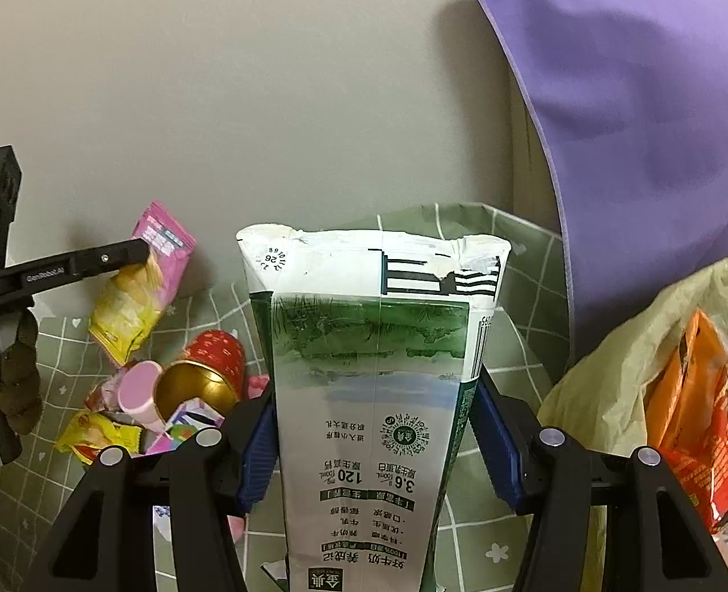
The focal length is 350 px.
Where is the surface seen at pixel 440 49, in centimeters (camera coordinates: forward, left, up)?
(19.7, -5.3, 17.2)

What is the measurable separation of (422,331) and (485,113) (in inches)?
9.08

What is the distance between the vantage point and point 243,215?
0.287 metres

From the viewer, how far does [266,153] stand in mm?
244

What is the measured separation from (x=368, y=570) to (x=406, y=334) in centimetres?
8.2

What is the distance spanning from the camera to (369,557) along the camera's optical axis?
0.090 meters

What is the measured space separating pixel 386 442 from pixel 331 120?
221 millimetres

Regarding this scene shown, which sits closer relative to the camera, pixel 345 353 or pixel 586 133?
pixel 345 353

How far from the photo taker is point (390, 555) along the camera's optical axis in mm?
90

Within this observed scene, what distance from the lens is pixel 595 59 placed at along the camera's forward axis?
0.446 ft

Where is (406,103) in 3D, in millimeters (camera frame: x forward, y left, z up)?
(228, -30, 140)

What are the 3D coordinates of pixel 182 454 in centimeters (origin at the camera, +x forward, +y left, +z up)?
(6.9, 4.3, -3.8)

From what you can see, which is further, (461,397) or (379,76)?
(379,76)

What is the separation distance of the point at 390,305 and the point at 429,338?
1.2 cm

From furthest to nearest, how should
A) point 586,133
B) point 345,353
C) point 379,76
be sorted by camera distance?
point 379,76 > point 586,133 > point 345,353

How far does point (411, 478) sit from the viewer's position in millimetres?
87

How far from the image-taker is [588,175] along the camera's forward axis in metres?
0.176

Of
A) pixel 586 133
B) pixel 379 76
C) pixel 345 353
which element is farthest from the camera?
pixel 379 76

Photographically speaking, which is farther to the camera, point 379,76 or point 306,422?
point 379,76

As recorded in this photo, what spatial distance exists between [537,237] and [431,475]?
0.656ft

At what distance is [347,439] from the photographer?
88 mm

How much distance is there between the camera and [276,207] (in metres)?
0.284

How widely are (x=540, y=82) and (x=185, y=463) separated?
25.2cm
